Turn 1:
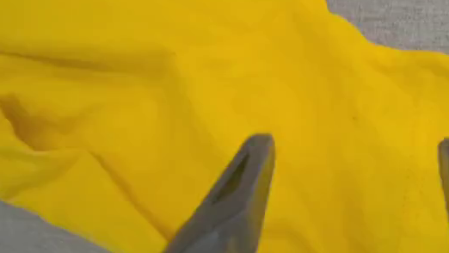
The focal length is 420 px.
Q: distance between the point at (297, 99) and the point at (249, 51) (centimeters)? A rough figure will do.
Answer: 3 centimetres.
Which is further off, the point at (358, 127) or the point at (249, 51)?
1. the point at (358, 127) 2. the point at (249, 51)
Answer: 2
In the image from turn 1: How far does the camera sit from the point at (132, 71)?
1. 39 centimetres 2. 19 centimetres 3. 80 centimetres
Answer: 2
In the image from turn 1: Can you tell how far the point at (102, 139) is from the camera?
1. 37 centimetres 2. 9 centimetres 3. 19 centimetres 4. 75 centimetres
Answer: 3
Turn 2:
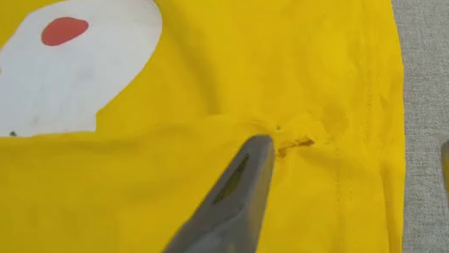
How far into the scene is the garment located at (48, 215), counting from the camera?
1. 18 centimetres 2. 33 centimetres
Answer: 1
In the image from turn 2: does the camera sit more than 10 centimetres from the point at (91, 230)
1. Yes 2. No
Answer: 1
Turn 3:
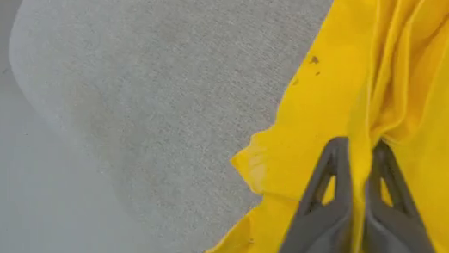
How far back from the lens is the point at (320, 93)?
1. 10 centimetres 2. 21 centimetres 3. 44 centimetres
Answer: 2
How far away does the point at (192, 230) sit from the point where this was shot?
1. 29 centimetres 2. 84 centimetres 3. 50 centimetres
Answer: 1
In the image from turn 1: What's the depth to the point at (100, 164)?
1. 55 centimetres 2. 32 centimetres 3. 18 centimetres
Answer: 3
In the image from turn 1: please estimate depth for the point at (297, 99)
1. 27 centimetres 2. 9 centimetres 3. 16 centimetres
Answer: 3
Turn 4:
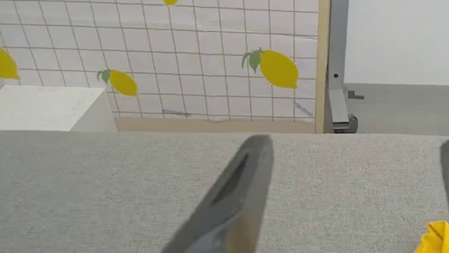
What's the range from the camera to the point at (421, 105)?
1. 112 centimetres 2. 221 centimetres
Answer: 1
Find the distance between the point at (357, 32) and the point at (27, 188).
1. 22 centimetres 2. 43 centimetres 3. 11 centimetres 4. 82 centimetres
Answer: 4
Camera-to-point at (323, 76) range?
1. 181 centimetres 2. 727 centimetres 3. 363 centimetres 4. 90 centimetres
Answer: 4
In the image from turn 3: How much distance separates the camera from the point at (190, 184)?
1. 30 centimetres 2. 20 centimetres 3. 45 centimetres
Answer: 1
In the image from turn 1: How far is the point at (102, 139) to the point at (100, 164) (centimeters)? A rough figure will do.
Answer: 1 centimetre.
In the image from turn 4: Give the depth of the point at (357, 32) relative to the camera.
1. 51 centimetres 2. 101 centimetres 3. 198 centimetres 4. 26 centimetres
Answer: 2
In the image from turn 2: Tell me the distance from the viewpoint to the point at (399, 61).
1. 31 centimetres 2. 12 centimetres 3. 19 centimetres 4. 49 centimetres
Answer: 3
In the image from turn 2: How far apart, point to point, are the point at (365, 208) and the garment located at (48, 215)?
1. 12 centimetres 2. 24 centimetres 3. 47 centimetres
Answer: 1
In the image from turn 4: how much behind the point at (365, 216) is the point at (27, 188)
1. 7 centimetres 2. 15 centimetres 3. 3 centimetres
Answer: 1
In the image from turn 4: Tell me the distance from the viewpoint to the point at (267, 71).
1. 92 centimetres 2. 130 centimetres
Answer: 1
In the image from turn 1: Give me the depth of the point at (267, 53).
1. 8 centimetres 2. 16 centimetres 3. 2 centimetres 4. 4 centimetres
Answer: 2
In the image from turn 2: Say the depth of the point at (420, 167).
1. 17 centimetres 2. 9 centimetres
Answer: 1
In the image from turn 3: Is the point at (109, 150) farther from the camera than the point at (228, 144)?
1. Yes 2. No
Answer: 1
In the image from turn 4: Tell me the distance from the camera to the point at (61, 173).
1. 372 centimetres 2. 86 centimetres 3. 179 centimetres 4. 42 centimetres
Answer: 4
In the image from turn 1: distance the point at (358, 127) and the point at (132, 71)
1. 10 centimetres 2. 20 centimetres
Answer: 1
